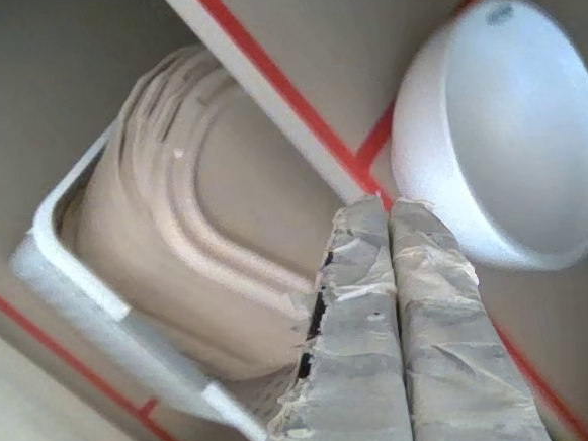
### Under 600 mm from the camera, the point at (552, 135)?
yes

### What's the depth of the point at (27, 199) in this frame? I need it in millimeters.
619 mm

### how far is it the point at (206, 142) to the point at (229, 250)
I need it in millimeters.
61 mm

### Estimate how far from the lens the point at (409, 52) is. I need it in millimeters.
329 mm

